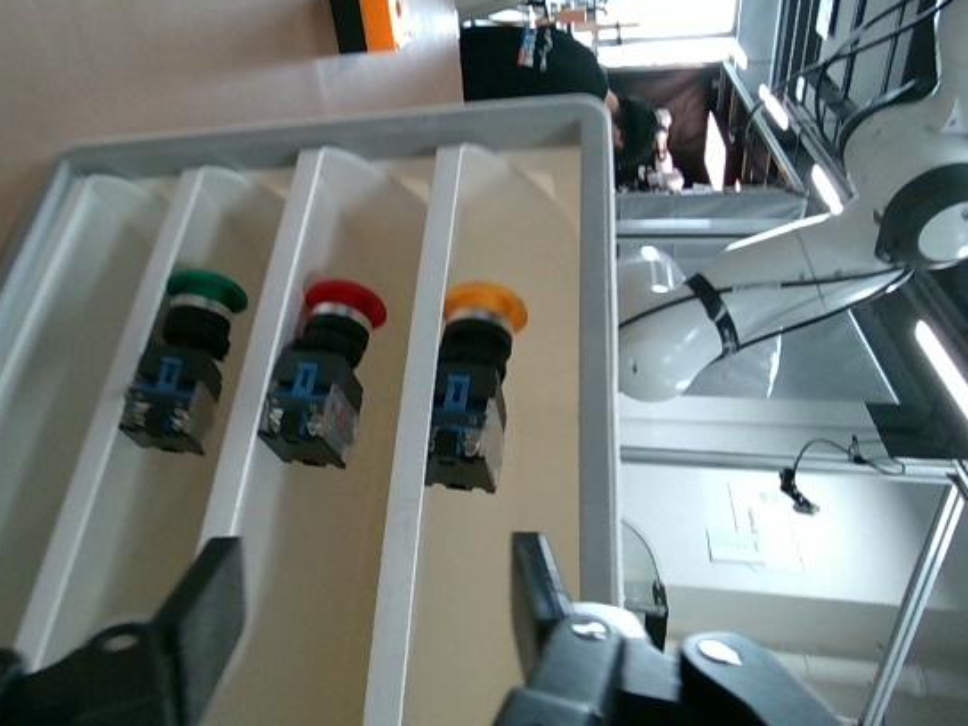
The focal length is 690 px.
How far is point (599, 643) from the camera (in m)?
0.109
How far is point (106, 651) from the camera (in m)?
0.110
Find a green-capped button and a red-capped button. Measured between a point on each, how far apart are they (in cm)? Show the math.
Green-capped button: at (188, 371), depth ~ 28.6 cm
Red-capped button: at (325, 380), depth ~ 27.3 cm
Difference in the image plane ~ 5.9 cm
Depth difference = 28.6 - 27.3 = 1.3 cm
Straight-line distance = sqrt(difference in the image plane**2 + depth difference**2) = sqrt(5.9**2 + 1.3**2) = 6.0 cm
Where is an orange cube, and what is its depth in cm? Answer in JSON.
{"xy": [373, 11], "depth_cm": 74.6}
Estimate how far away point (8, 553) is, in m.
0.292
